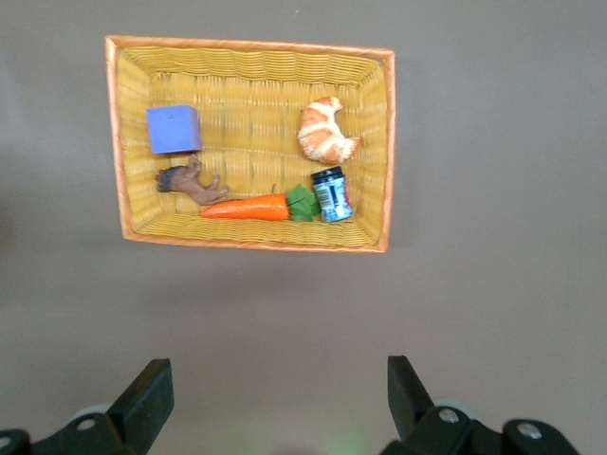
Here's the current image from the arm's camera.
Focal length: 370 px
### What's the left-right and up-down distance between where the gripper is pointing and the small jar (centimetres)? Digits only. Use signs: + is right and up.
(4.9, 8.4)

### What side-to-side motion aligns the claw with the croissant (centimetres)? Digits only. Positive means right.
4.1

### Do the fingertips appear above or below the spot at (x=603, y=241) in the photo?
below

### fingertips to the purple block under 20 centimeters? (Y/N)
N

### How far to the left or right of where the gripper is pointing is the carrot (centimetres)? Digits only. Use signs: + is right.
-4.1

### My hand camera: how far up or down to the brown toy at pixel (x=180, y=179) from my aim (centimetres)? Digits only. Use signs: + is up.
8.8

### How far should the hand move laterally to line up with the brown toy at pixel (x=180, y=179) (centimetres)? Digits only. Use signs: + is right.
-17.4

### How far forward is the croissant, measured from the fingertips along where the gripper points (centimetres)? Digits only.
38.4

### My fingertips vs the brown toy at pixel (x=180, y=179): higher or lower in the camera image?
lower

